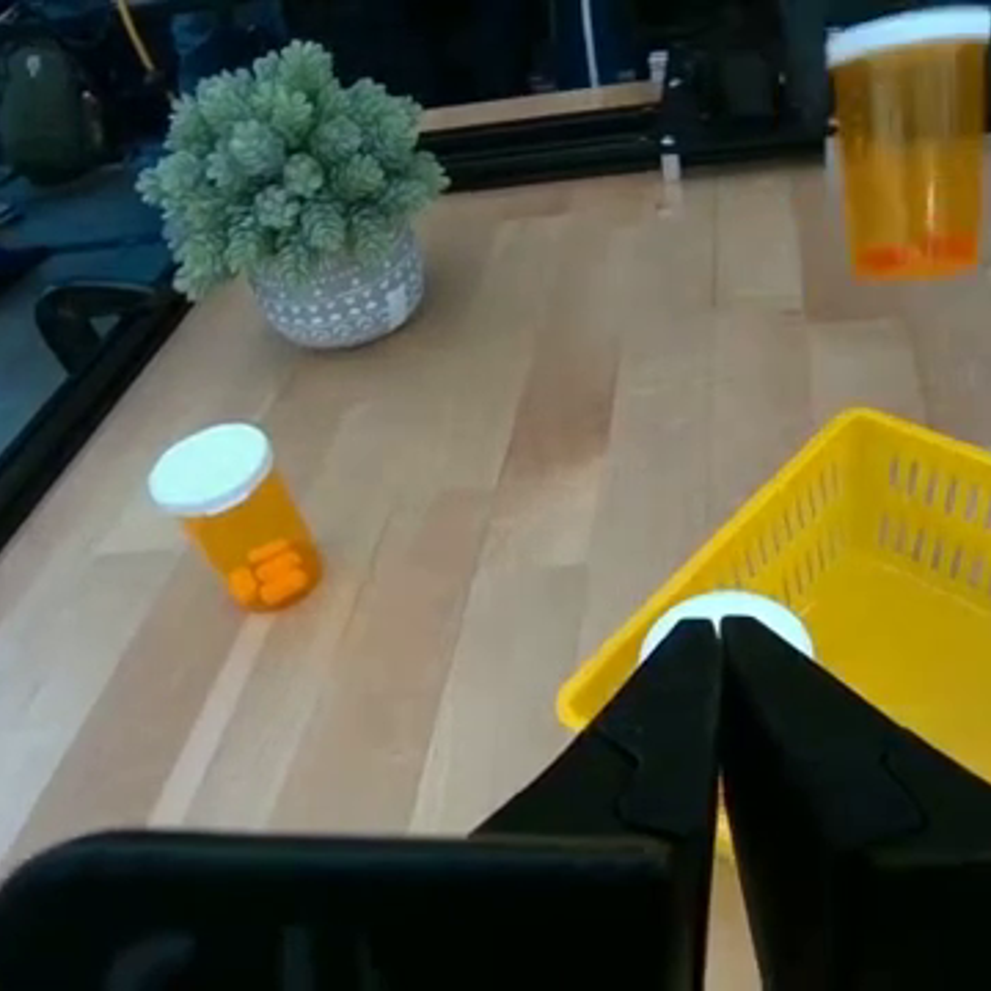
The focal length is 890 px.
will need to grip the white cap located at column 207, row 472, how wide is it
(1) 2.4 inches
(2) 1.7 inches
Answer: 2
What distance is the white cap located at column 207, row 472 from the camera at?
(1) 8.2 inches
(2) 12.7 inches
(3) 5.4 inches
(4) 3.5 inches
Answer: 2
